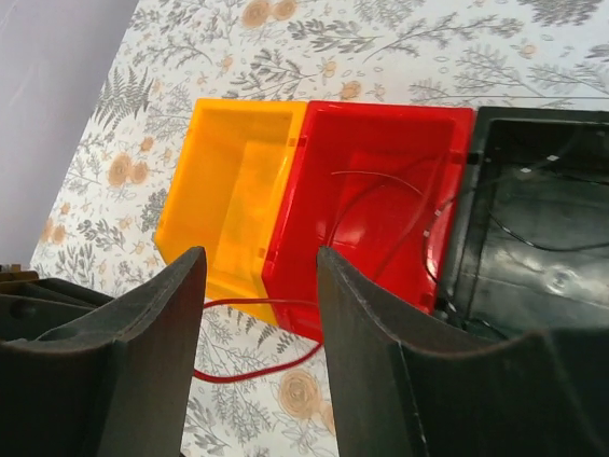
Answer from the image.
<question>Project the fingertip-to-black open-topped plastic bin @ (516, 274) vector onto the approach axis: how long is it?
(A) 7.0 centimeters
(B) 12.7 centimeters</question>
<answer>(A)</answer>
<question>Tell me the along-axis distance from the gripper's tips to the yellow bin @ (222, 206).
(A) 4.5 centimeters
(B) 9.4 centimeters
(C) 2.2 centimeters
(D) 19.6 centimeters</question>
<answer>(D)</answer>
<question>How far do I shift left or right to line up with the black open-topped plastic bin @ (516, 274)?
(A) 17.7 centimeters right
(B) 17.7 centimeters left</question>
<answer>(A)</answer>
<question>which way to nudge the arm for the yellow bin @ (222, 206), left or right
(A) right
(B) left</question>
<answer>(B)</answer>
